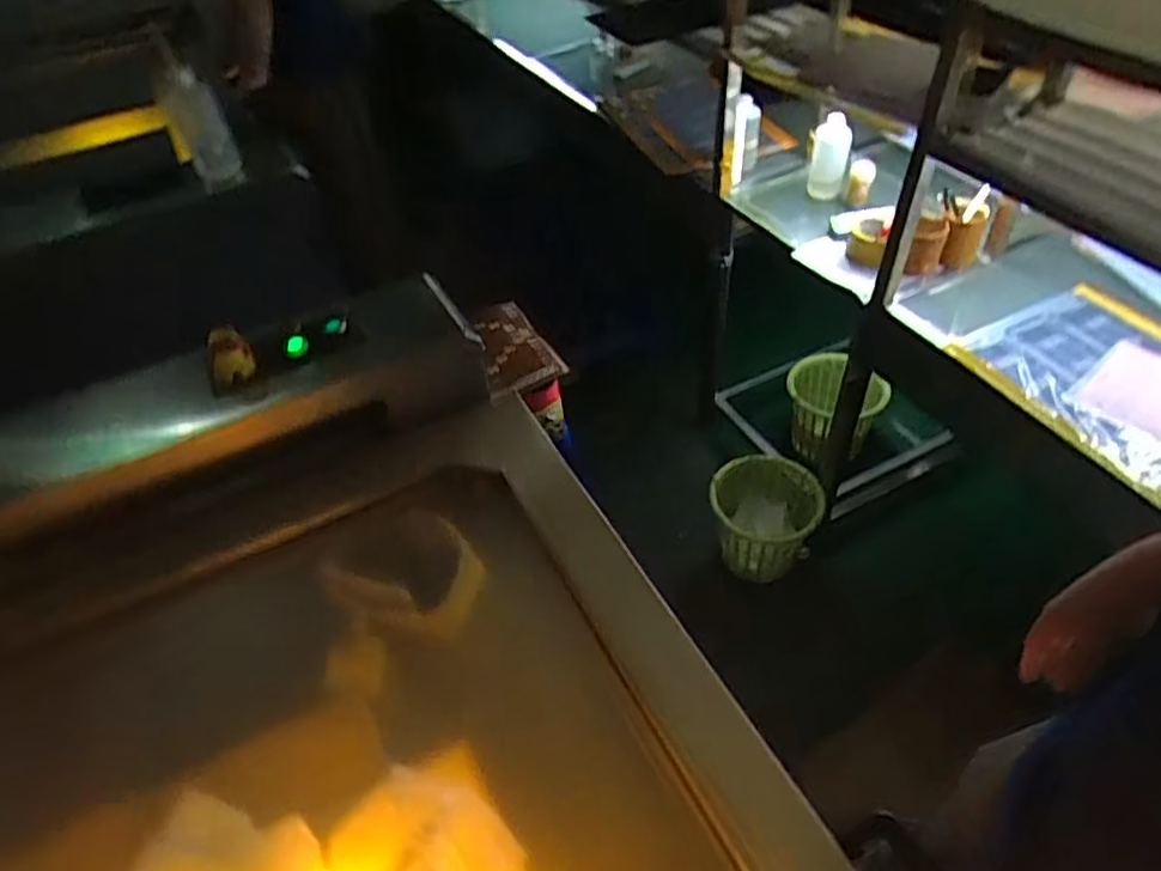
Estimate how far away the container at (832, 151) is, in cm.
161.1
